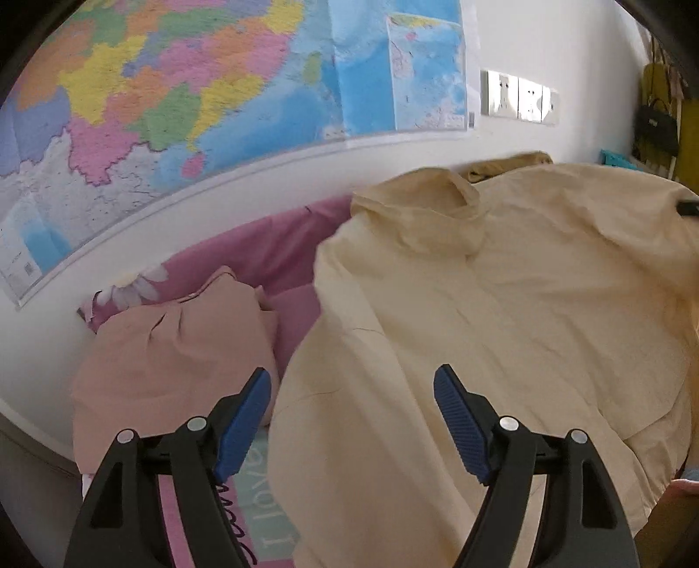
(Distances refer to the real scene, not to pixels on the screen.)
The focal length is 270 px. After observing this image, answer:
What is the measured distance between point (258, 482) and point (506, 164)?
1.872ft

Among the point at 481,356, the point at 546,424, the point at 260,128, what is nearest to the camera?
the point at 546,424

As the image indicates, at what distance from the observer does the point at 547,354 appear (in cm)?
21.4

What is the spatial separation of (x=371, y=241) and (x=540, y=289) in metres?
0.214

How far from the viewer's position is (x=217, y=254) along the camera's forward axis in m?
0.341

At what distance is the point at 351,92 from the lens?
26.8 cm

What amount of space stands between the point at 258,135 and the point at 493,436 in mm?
355

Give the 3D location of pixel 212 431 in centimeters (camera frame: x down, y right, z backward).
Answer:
(4.1, -4.3, -6.9)

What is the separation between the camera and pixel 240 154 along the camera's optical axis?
27.9 cm

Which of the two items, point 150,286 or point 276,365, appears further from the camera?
point 150,286

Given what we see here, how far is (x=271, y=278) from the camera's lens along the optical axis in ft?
1.231

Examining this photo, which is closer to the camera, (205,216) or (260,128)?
(260,128)

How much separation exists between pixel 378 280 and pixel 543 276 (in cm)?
21.2

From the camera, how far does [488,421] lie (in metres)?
0.071

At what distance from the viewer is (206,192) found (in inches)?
11.52

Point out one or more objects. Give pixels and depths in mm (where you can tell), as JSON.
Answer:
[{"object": "folded peach garment", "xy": [175, 358], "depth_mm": 218}, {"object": "map", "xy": [175, 88]}, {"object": "pink sheet", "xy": [271, 249], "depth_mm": 358}, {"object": "large cream hooded garment", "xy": [503, 315], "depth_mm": 259}]

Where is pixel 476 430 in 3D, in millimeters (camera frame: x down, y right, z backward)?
(41, 39, -70)

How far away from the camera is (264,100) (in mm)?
242
